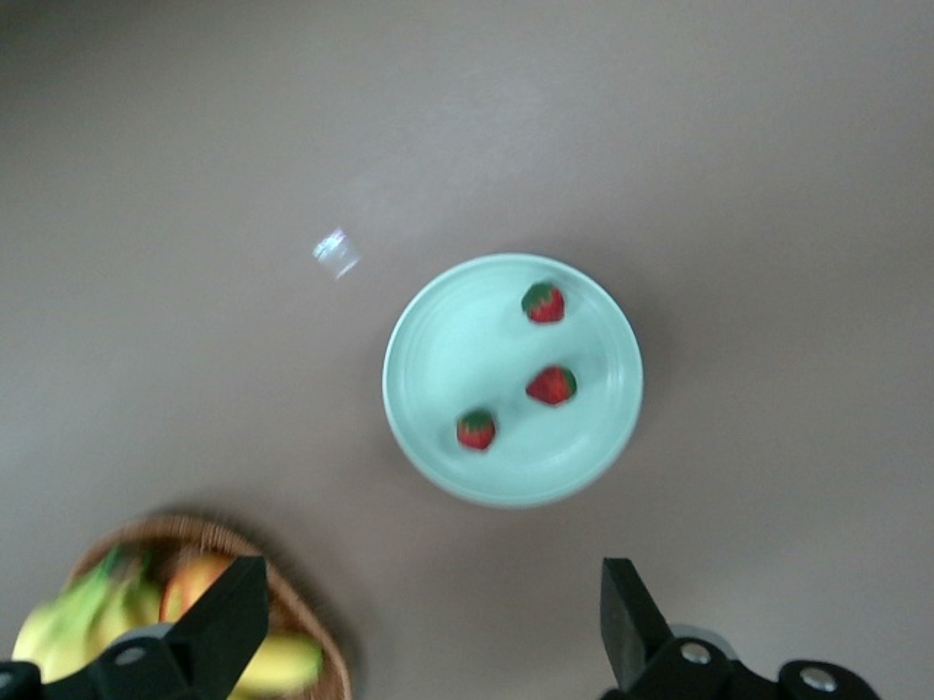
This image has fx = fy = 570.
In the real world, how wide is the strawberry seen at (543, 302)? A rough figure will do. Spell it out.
Three centimetres.
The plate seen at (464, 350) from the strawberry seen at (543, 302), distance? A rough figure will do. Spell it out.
Eight centimetres.
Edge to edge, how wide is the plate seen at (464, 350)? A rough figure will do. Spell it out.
Twenty centimetres.
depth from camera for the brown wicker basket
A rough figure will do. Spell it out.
Forty-seven centimetres.
